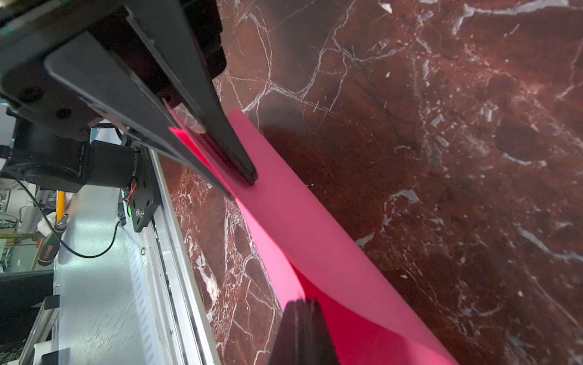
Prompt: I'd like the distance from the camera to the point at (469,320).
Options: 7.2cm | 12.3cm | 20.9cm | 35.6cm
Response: 12.3cm

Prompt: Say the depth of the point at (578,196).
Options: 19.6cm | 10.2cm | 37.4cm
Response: 10.2cm

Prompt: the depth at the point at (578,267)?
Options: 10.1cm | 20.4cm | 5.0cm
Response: 10.1cm

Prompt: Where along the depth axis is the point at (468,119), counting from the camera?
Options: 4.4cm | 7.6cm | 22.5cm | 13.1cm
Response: 13.1cm

